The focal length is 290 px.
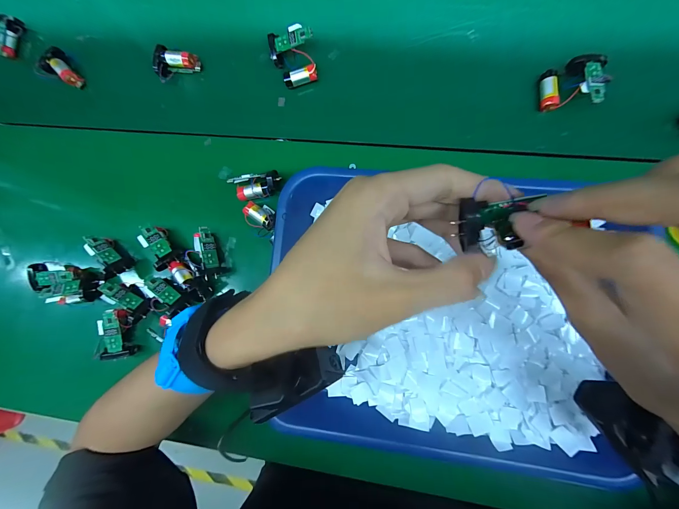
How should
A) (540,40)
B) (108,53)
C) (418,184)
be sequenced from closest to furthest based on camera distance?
(418,184) → (540,40) → (108,53)

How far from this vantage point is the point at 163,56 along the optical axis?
0.34 metres

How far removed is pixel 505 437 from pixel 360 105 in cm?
37.6

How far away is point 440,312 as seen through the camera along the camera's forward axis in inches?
10.70

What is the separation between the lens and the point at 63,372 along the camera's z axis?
46.3 cm

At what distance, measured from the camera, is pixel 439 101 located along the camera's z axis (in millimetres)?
343

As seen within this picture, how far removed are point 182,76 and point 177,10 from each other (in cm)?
8.2

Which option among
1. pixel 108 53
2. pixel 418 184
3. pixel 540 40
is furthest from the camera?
pixel 108 53

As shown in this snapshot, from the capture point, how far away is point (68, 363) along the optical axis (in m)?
0.47

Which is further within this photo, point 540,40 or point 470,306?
point 540,40

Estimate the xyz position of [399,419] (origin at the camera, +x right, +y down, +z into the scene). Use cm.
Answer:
(5.5, 15.2, 26.8)

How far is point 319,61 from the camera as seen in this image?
33.2cm

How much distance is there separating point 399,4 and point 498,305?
1.129 feet

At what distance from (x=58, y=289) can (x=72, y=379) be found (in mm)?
260

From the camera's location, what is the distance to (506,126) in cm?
31.8

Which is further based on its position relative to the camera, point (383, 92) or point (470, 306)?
point (383, 92)

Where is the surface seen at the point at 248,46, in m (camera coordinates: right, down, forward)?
(-0.106, -0.242, 0.338)

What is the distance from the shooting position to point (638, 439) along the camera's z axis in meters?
0.17

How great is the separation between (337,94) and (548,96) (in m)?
0.22

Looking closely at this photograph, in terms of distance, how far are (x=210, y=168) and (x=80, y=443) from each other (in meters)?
0.64

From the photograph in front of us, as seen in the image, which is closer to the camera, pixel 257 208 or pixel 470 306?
pixel 470 306

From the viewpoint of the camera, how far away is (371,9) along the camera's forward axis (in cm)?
33.1

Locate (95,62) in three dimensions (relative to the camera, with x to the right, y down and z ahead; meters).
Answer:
(-0.309, -0.244, 0.368)
